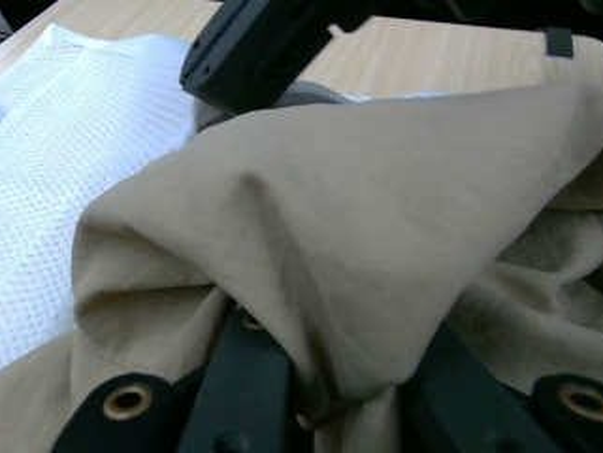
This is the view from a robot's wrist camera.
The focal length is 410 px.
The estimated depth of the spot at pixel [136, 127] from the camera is 13.1 inches.
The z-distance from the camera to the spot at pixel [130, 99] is 14.1 inches.
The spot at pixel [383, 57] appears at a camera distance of 15.0 inches.
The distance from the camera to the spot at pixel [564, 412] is 2.3 inches.
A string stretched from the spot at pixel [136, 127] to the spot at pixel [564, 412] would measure 13.5 inches.
